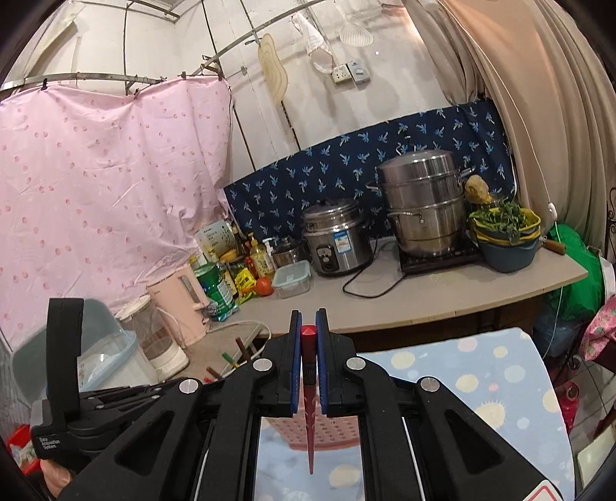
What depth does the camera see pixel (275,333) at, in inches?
roughly 27.2 in
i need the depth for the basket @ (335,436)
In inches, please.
roughly 12.2 in
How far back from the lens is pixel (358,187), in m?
roughly 1.037 m
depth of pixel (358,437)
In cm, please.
roughly 31.1 cm
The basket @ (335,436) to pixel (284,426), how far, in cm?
roughly 8.5 cm
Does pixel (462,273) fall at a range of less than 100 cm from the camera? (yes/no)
yes
